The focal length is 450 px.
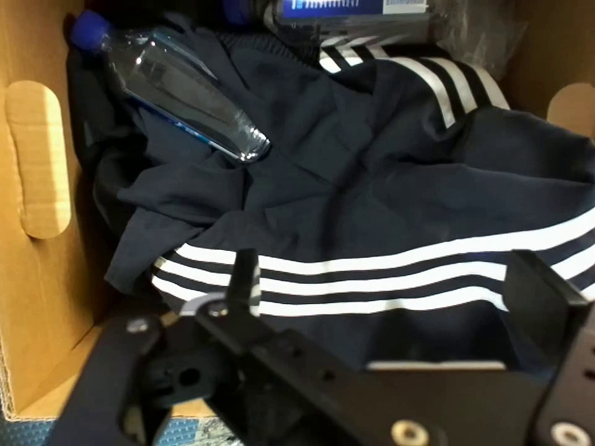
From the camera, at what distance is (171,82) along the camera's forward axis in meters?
0.379

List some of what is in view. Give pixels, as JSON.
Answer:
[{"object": "clear bottle", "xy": [183, 93]}]

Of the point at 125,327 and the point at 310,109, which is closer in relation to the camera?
the point at 125,327

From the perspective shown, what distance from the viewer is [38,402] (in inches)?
11.90

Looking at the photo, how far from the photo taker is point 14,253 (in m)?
0.294

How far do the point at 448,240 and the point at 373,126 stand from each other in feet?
0.386

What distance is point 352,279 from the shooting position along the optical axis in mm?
369

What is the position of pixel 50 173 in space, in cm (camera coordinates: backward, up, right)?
(-30.5, 3.3, -16.5)

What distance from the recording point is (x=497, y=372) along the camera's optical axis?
0.097 m

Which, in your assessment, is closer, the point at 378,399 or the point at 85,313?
the point at 378,399

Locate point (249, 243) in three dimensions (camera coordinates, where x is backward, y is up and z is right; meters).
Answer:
(-0.369, -0.016, -0.039)

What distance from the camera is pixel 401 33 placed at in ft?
1.146

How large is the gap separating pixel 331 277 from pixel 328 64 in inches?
7.19

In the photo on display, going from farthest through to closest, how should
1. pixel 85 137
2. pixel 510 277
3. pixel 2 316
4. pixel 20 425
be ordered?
pixel 20 425 > pixel 85 137 > pixel 2 316 > pixel 510 277

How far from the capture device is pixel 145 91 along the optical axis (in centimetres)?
37.8

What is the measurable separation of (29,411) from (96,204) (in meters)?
0.162

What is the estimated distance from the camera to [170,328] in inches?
4.58

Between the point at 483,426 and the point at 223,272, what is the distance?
0.288 m
